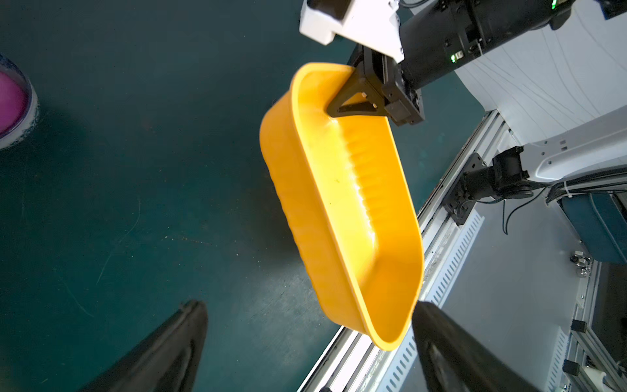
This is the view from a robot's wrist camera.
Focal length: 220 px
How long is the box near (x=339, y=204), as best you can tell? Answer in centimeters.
It comes to about 23.1 centimeters.
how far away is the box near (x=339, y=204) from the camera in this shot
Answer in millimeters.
It's about 281 millimeters away.
